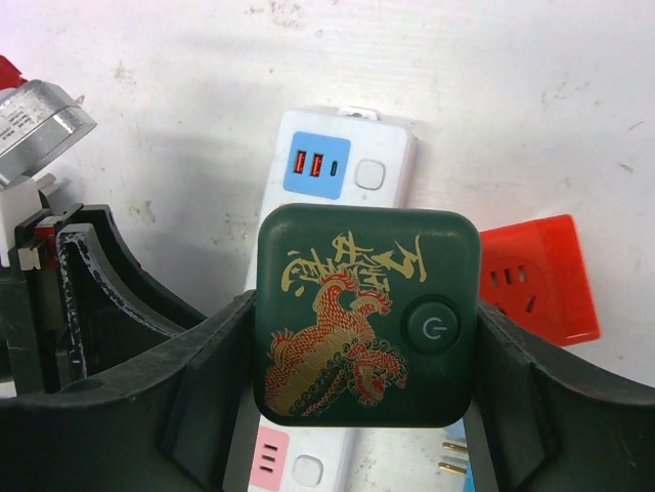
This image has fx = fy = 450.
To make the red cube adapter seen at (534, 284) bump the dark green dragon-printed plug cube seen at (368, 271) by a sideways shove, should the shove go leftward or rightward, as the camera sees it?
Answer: Leftward
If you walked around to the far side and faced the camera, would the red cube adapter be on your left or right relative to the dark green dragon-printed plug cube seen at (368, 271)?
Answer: Left
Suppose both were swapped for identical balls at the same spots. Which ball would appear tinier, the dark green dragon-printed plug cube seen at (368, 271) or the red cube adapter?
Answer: The red cube adapter
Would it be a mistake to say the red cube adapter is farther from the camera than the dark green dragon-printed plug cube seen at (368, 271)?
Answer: No
